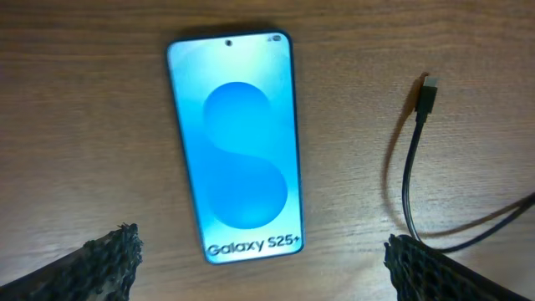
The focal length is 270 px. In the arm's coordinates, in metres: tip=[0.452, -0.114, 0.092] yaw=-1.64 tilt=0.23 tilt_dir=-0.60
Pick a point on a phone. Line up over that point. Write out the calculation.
Phone: at (246, 150)
Spot straight below the gripper: (250, 166)
Gap right in the image ≈ -0.003 m
Gap up in the image ≈ 0.011 m
Image right, in the arm's axes = (cos(yaw), sin(yaw)) = (cos(-1.64), sin(-1.64)) = (-0.069, -0.998)
Image up, in the arm's axes = (-sin(yaw), cos(yaw)) = (0.998, -0.069)
Move = gap right × image right + gap up × image up = -0.003 × (-0.069, -0.998) + 0.011 × (0.998, -0.069) = (0.011, 0.002) m
Target = tip + move = (0.452, -0.114) + (0.011, 0.002) = (0.463, -0.112) m
Distance to move = √(0.011² + 0.002²) = 0.011 m
Lined up before the move (within 0.02 m)? 0.011 < 0.02, so yes
